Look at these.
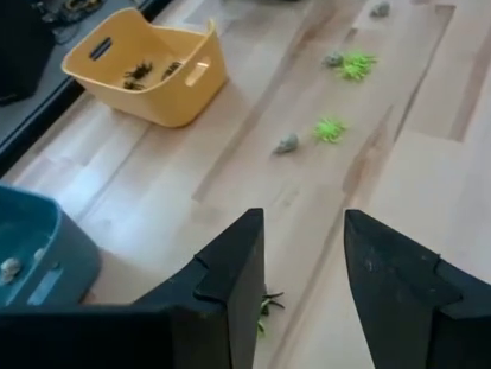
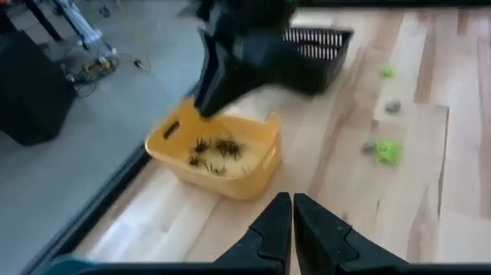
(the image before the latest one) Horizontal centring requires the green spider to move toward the left.
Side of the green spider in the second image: right.
